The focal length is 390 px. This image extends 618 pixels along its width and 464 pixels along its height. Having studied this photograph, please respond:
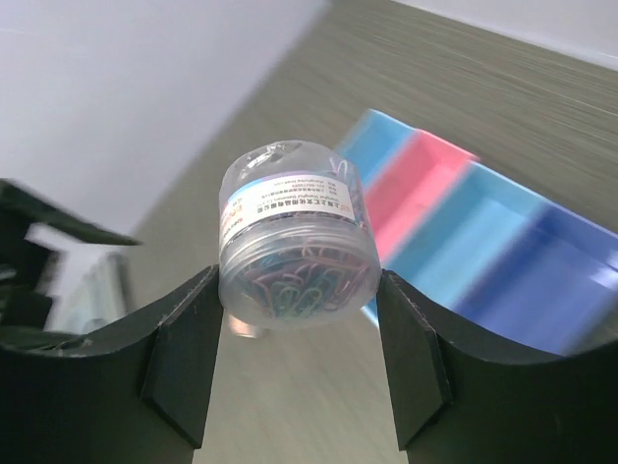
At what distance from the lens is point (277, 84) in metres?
0.71

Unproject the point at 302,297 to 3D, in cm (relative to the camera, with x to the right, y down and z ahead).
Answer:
(-0.2, 2.2, 13.0)

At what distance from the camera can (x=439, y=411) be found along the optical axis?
8.2cm

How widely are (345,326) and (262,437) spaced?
16.1 cm

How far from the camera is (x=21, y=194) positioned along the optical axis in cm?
33.1

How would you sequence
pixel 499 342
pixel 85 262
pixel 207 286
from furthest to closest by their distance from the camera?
pixel 85 262 → pixel 207 286 → pixel 499 342

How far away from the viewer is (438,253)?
1.301 feet

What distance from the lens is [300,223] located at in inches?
4.76

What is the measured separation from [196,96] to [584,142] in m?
0.64

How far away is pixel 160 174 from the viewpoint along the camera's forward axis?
80.6 centimetres

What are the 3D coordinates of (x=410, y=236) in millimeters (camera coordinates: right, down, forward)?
(94, 4, 356)

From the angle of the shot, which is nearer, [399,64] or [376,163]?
[376,163]

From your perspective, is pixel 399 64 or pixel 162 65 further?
pixel 162 65

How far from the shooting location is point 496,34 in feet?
1.54

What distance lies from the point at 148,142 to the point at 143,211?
16.1 cm

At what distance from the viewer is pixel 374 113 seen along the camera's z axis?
1.455 feet

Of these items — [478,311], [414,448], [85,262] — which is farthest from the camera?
[85,262]

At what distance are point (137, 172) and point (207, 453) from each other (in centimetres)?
54.7

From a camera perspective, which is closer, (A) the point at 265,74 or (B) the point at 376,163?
(B) the point at 376,163

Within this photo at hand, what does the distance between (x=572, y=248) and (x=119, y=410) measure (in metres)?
0.37

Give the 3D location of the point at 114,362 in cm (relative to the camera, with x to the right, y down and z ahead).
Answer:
(-3.3, 2.2, 6.5)

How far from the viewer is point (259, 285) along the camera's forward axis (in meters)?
0.12

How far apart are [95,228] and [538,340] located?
0.41 meters
